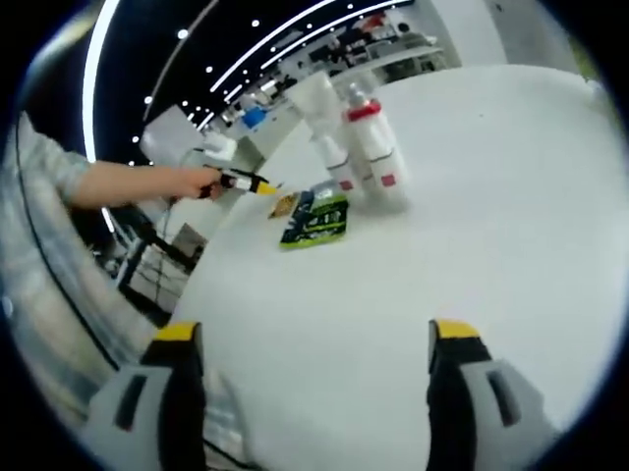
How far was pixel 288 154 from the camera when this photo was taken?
649 millimetres

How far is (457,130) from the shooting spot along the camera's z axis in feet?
0.887

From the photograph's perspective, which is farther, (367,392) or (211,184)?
(211,184)

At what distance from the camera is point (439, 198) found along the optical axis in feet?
0.704

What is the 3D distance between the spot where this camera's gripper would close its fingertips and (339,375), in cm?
7.8

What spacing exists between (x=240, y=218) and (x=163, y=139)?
4281 millimetres

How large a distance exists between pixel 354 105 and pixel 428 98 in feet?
1.364

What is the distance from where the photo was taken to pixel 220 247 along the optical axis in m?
0.475

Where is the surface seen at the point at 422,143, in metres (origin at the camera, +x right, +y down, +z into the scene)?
(0.185, -0.155, 0.300)

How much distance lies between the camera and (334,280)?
23.0 cm

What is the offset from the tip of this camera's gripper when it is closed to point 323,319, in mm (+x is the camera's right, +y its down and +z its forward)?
(-3, 36, 75)

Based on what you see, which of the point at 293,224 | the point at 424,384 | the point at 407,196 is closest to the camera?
the point at 424,384

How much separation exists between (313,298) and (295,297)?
27 millimetres

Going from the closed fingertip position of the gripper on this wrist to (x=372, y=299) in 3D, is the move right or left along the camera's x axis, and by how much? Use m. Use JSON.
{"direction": "right", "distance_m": 0.044}

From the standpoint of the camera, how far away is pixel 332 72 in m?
2.506

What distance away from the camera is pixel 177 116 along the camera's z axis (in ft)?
10.523

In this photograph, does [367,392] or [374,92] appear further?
[374,92]

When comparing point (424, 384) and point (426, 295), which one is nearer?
point (424, 384)

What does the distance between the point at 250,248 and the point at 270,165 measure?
16.06 inches

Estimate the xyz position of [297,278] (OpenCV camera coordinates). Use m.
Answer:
(-0.024, 0.060, 0.264)

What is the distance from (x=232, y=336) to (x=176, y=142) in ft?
14.953

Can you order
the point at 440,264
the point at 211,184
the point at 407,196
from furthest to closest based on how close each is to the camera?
the point at 211,184 > the point at 407,196 > the point at 440,264

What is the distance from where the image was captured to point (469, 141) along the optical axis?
0.780 ft

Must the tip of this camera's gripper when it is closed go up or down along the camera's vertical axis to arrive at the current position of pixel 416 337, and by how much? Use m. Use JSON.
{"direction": "down", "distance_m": 0.032}

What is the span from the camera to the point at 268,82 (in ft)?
13.683

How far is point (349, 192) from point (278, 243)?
152mm

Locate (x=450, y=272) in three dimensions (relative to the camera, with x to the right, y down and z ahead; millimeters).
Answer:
(124, 36, 158)
